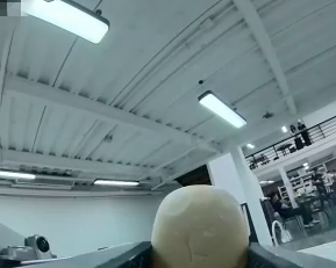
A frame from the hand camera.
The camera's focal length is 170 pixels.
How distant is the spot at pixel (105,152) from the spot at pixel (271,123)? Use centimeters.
approx 347.0 centimeters

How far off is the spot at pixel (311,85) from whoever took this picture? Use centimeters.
About 248.7 centimeters from the camera.

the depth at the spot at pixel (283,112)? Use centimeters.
It's roughly 321.1 centimeters from the lens.

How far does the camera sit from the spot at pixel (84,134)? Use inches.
The camera is 108.4 inches from the spot at pixel (84,134).

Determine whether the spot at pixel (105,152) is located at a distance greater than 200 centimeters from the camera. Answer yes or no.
yes

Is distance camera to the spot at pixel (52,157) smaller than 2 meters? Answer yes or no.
no

